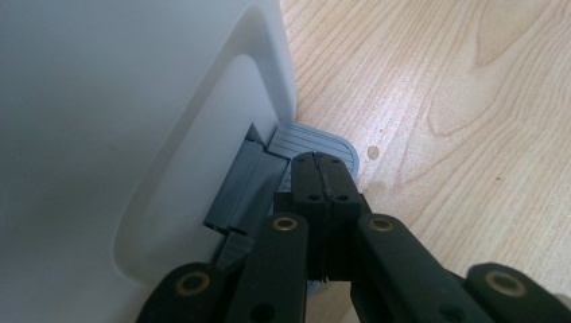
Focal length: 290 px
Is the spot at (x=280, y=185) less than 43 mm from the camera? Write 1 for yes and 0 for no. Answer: 0
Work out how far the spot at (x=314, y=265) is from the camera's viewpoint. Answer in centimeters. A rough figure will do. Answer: Around 8 cm
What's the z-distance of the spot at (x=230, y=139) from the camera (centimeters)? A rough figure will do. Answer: Around 9 cm
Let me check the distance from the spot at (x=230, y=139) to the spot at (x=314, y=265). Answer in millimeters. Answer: Around 45 mm
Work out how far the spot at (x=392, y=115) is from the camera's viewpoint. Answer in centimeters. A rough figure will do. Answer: Around 13 cm
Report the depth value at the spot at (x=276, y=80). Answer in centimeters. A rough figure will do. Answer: Around 10 cm
